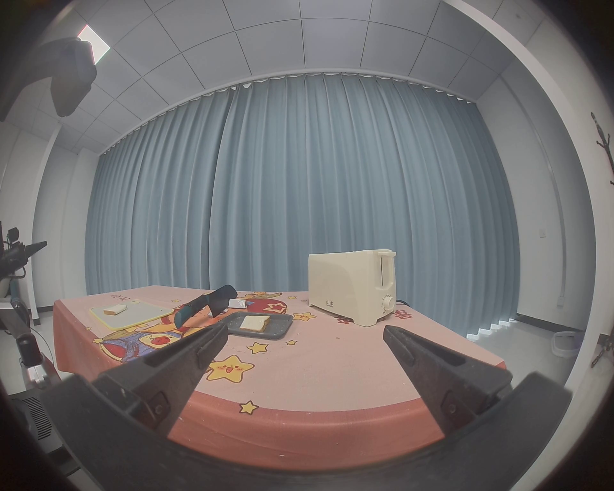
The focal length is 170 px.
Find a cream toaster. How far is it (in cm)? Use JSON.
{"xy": [355, 285], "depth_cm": 34.4}
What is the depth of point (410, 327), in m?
0.286
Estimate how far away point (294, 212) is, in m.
1.237
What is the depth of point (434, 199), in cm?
115.8
